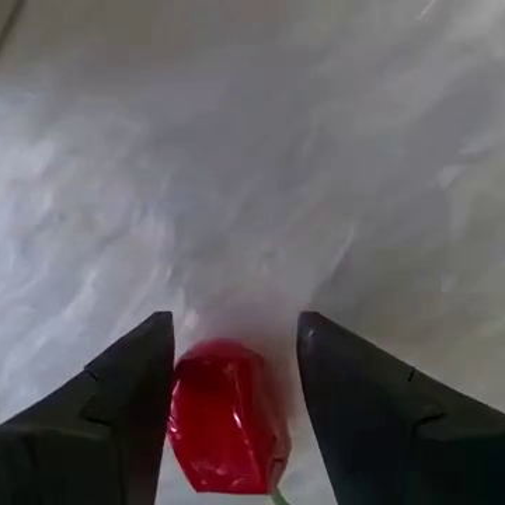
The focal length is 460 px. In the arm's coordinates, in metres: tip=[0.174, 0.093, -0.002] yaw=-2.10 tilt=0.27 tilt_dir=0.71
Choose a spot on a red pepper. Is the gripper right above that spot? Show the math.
Red pepper: pixel (229, 436)
Where the gripper would land: (248, 318)
Offset right in the image ≈ -0.002 m
Offset up in the image ≈ -0.024 m
Image right, in the arm's axes = (cos(yaw), sin(yaw)) = (cos(-2.10), sin(-2.10)) = (-0.505, -0.863)
Image up, in the arm's axes = (-sin(yaw), cos(yaw)) = (0.863, -0.505)
Move = offset right · image right + offset up · image up = -0.002 · (-0.505, -0.863) + (-0.024) · (0.863, -0.505) = (-0.020, 0.014) m
New position = tip + move = (0.174, 0.093) + (-0.020, 0.014) = (0.154, 0.107) m
Length of the move = √((-0.020)² + 0.014²) = 0.024 m
Lined up (within 0.02 m)? 0.024 ≥ 0.02, so no
